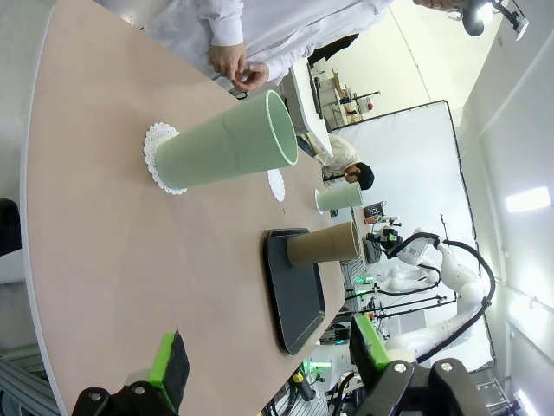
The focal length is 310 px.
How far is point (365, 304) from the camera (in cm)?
248.1
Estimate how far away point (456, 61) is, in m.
4.139
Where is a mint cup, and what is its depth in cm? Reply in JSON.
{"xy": [251, 139], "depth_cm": 30.7}
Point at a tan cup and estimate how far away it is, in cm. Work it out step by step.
Position in the image: (335, 243)
Opposite edges: (287, 256), (357, 239)
Size in pixels = √((357 − 287)² + (256 − 239)²) = 72 px
Real size ≈ 16.3 cm
Depth = focal length × real size ÷ size in pixels = 310 × 16.3 ÷ 72 = 70.2 cm
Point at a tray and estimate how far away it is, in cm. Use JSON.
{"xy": [295, 285], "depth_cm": 71.1}
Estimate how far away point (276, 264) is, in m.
0.641
